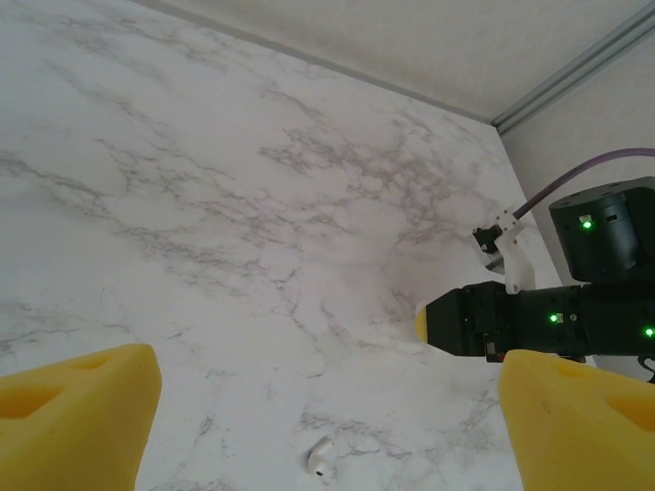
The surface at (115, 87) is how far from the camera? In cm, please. 37.1 cm
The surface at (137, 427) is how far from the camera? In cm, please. 9.1 cm
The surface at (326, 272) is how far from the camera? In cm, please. 42.1 cm
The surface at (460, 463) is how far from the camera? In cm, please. 41.5 cm
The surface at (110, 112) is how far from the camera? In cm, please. 35.8 cm
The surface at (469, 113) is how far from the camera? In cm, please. 81.2 cm
